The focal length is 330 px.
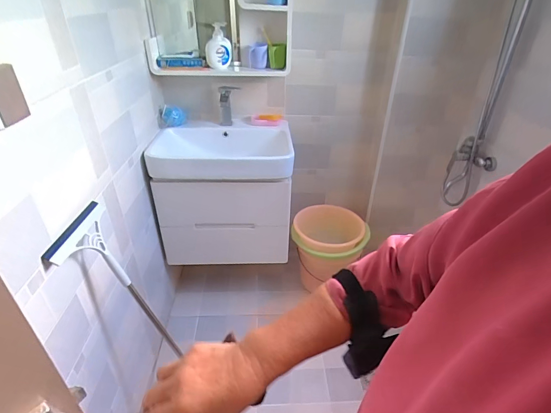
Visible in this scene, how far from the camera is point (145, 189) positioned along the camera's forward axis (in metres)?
1.441

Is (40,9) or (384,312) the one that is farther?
(40,9)

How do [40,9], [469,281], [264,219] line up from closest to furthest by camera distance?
1. [469,281]
2. [40,9]
3. [264,219]

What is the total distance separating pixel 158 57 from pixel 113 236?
2.902 ft

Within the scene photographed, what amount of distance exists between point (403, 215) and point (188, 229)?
1251 mm

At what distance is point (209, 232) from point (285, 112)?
0.756 m

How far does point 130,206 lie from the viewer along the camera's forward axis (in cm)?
125.5

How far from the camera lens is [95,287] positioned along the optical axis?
3.351ft

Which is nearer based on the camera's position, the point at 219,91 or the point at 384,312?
the point at 384,312

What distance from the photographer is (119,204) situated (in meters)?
1.173

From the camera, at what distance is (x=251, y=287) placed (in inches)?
73.83

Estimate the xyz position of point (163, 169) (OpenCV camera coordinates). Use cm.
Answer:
(-46.8, -15.3, 139.6)

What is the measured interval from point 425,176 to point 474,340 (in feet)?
6.015

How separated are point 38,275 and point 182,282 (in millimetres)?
1103

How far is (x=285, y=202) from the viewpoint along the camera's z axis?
60.94 inches

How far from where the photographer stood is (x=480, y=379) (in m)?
0.178

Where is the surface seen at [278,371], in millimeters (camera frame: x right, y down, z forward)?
(4, 172, 342)

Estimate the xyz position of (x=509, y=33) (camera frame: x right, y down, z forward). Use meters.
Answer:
(0.935, -0.689, 1.306)

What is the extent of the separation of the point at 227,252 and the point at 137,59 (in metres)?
0.948

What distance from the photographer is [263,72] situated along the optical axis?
62.70 inches

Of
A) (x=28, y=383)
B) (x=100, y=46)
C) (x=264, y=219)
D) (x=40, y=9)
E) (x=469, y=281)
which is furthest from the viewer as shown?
(x=264, y=219)

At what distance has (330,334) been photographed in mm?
361

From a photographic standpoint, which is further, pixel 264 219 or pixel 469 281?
pixel 264 219
